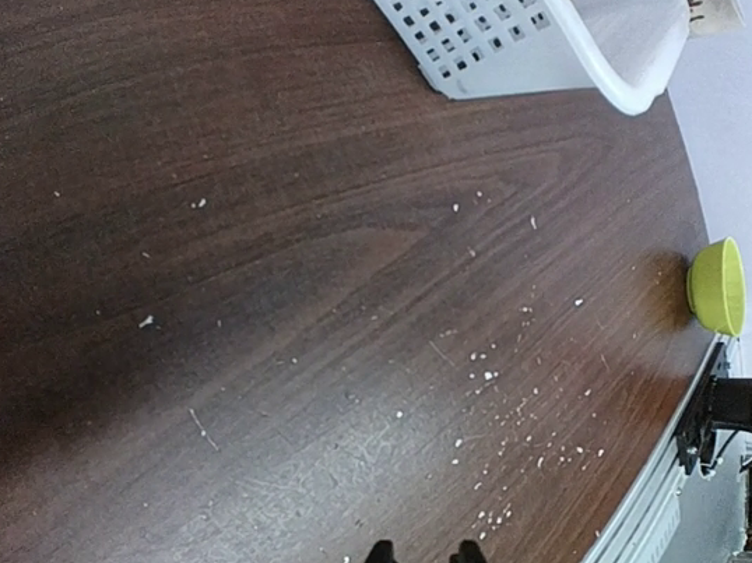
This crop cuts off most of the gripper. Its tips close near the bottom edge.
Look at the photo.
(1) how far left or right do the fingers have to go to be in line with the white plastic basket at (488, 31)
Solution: 2.6cm right
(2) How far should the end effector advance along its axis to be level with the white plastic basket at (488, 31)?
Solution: Roughly 14.4cm
